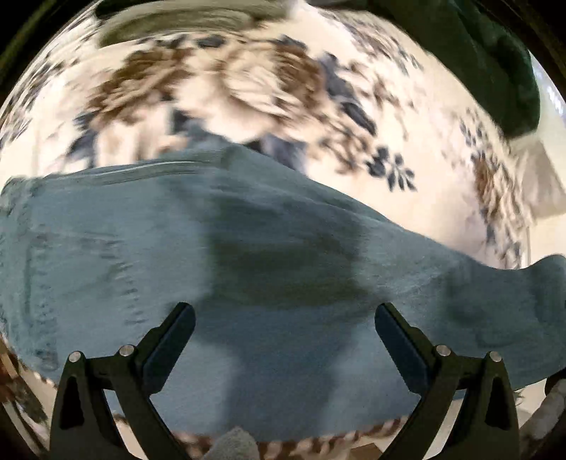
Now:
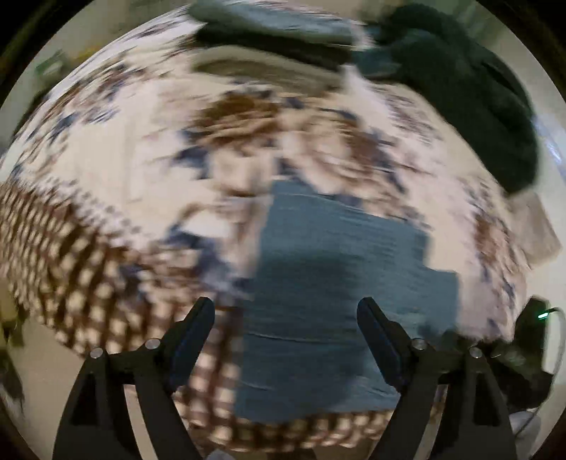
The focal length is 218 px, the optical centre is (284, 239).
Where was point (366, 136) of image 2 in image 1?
[312, 62]
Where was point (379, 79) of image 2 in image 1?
[335, 6]
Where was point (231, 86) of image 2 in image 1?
[136, 47]
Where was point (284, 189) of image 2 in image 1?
[174, 154]
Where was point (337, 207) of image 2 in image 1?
[256, 162]
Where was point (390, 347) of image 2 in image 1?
on the gripper
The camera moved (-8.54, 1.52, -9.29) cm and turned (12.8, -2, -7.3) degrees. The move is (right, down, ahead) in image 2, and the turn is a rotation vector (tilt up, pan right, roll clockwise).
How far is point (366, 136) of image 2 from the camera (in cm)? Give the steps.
Match in image 1: (312, 62)
Lens distortion: too large to triangulate
Estimated depth ≈ 37.6 cm
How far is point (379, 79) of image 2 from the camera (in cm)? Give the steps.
Match in image 1: (335, 6)
Lens distortion: too large to triangulate
Estimated depth ≈ 46.6 cm
